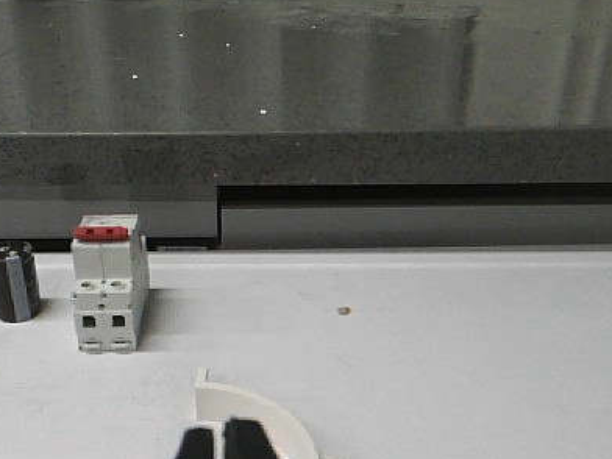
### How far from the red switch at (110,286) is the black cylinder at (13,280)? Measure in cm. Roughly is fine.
7cm.

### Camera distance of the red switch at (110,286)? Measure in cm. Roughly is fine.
45cm.

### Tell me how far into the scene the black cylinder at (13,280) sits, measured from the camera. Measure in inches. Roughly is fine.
19in.

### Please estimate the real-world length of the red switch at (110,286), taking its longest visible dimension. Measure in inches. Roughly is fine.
3in.

